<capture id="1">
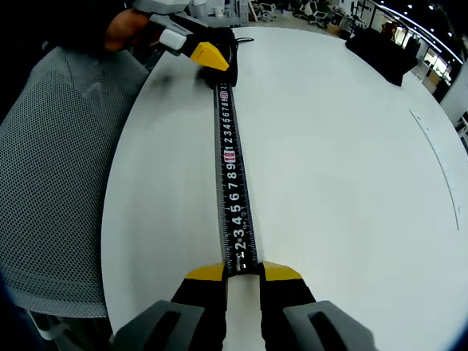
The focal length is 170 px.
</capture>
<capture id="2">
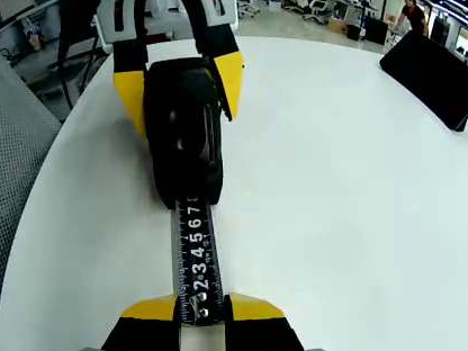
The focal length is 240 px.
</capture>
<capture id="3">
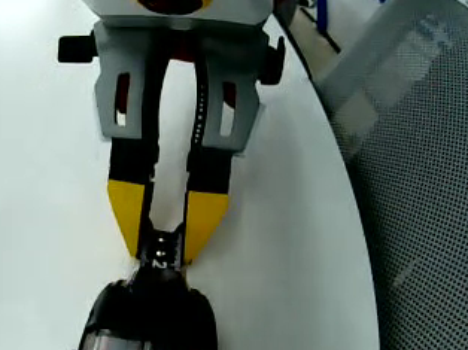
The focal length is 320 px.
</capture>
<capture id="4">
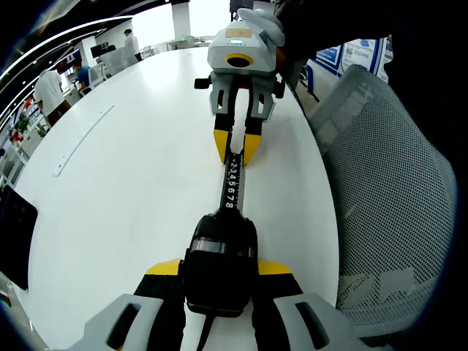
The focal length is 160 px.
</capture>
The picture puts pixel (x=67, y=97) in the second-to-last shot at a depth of twenty-seven centimetres.
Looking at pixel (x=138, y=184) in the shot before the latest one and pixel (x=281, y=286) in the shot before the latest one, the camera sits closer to pixel (x=138, y=184) in the shot before the latest one.
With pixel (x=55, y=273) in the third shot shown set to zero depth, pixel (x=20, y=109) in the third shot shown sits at nine centimetres.
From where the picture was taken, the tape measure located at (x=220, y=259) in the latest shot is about eight centimetres away.
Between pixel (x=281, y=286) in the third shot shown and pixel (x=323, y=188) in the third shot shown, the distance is ten centimetres.
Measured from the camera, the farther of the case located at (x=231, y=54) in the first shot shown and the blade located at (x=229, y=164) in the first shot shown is the case.
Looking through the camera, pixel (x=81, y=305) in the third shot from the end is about eleven centimetres away.
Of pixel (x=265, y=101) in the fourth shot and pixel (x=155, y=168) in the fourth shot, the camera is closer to pixel (x=265, y=101) in the fourth shot.
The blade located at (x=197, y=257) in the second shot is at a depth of thirteen centimetres.
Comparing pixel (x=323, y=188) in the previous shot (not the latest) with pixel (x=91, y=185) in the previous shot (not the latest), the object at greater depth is pixel (x=323, y=188) in the previous shot (not the latest).
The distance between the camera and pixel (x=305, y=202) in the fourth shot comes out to twenty centimetres.
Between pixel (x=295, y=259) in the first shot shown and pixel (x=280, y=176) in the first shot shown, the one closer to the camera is pixel (x=295, y=259) in the first shot shown.
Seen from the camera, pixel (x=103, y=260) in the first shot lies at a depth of thirteen centimetres.
